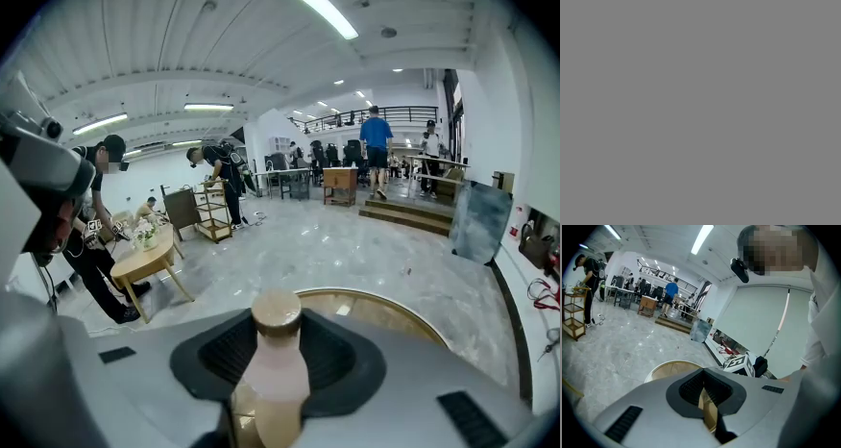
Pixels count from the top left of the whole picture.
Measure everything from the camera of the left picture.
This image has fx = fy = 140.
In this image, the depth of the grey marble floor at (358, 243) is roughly 1.45 meters.
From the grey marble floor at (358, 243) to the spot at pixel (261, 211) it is 1.98 meters.
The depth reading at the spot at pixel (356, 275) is 1.02 meters.
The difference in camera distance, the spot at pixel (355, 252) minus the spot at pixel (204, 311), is 0.47 meters.
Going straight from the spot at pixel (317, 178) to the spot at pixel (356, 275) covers 3.48 meters.
